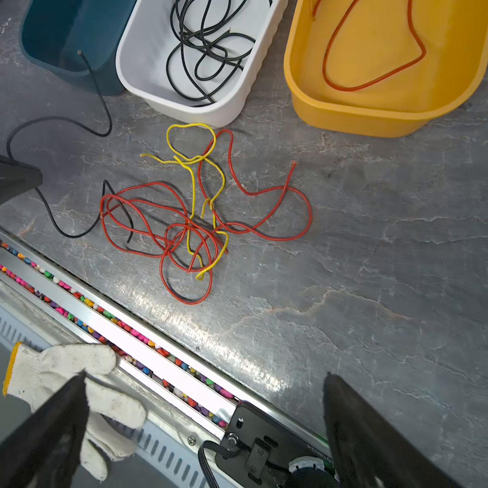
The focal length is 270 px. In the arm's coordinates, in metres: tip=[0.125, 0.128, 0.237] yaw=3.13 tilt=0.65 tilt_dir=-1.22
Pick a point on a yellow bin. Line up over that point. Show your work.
Yellow bin: pixel (380, 114)
Going straight down, the gripper lands at: (253, 309)
Gap right in the image ≈ 0.119 m
Gap up in the image ≈ 0.168 m
Image right, in the arm's axes = (cos(yaw), sin(yaw)) = (cos(3.13), sin(3.13)) = (-1.000, 0.012)
Image up, in the arm's axes = (-sin(yaw), cos(yaw)) = (-0.012, -1.000)
Move = gap right × image right + gap up × image up = 0.119 × (-1.000, 0.012) + 0.168 × (-0.012, -1.000) = (-0.121, -0.167) m
Goal = tip + move = (0.125, 0.128) + (-0.121, -0.167) = (0.004, -0.039) m
Distance to move = √((-0.121)² + (-0.167)²) = 0.206 m
Lined up before the move (within 0.02 m)? 0.206 ≥ 0.02, so no
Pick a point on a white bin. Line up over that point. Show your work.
White bin: pixel (147, 43)
Going straight down, the gripper lands at: (253, 309)
Gap right in the image ≈ -0.126 m
Gap up in the image ≈ 0.316 m
Image right, in the arm's axes = (cos(yaw), sin(yaw)) = (cos(3.13), sin(3.13)) = (-1.000, 0.012)
Image up, in the arm's axes = (-sin(yaw), cos(yaw)) = (-0.012, -1.000)
Move = gap right × image right + gap up × image up = -0.126 × (-1.000, 0.012) + 0.316 × (-0.012, -1.000) = (0.122, -0.318) m
Goal = tip + move = (0.125, 0.128) + (0.122, -0.318) = (0.247, -0.190) m
Distance to move = √(0.122² + (-0.318)²) = 0.341 m
Lined up before the move (within 0.02 m)? 0.341 ≥ 0.02, so no
